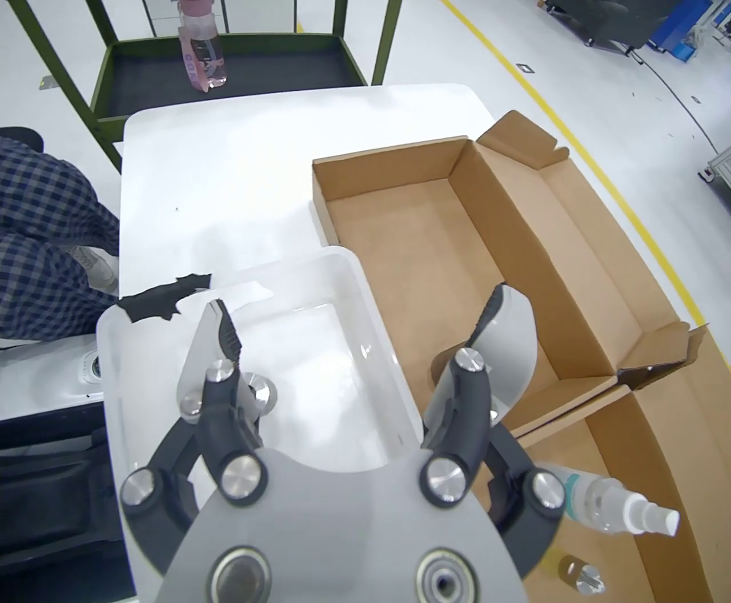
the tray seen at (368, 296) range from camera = 0.217 m.
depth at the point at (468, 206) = 0.376 m.
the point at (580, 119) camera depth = 1.679 m.
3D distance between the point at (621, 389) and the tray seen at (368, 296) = 0.257 m.
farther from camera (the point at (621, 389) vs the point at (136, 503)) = The point at (621, 389).
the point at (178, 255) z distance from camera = 0.320 m.
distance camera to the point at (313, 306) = 0.309 m.
